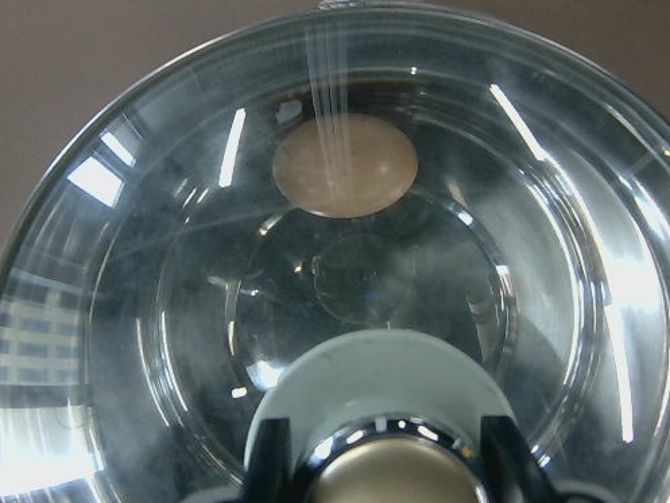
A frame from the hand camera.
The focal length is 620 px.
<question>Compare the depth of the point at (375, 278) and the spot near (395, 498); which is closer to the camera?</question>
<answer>the spot near (395, 498)</answer>
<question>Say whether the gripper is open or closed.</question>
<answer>It's hard to tell from this view whether the gripper is open or closed.</answer>
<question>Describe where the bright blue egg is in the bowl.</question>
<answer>The egg is tan-brown, not blue; it's near the top of the bowl.</answer>
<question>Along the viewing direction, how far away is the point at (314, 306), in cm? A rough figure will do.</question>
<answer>about 30 centimeters</answer>
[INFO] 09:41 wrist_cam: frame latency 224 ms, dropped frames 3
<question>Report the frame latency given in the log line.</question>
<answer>224 ms</answer>
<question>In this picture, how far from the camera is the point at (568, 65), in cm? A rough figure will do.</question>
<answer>about 19 centimeters</answer>
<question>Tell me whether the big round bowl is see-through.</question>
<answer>Yes, the bowl is see-through.</answer>
